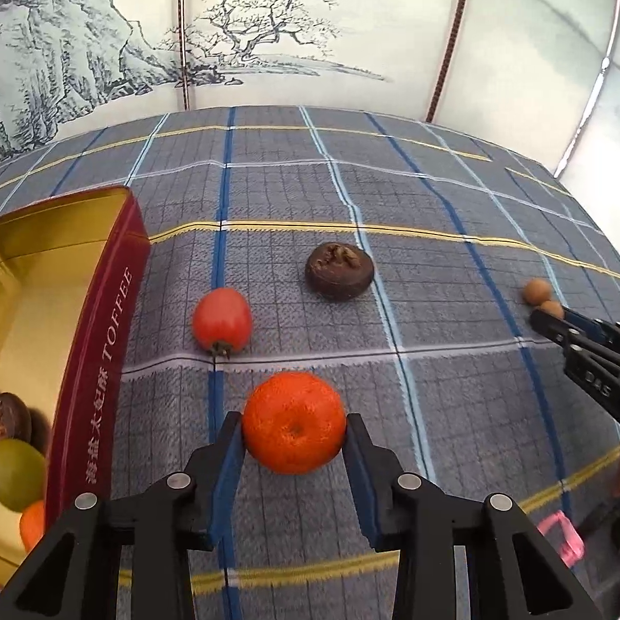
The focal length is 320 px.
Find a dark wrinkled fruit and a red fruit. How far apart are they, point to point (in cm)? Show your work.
Dark wrinkled fruit: pixel (337, 270), depth ≈ 17.6 cm
Red fruit: pixel (220, 323), depth ≈ 14.8 cm
Offset in the image plane ≈ 6.8 cm
Depth offset = 17.6 - 14.8 = 2.8 cm
Total distance = √(offset in the image plane² + depth offset²) = √(6.8² + 2.8²) = 7.4 cm
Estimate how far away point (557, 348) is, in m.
0.189
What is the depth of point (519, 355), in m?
0.182
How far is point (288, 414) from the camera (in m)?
0.106
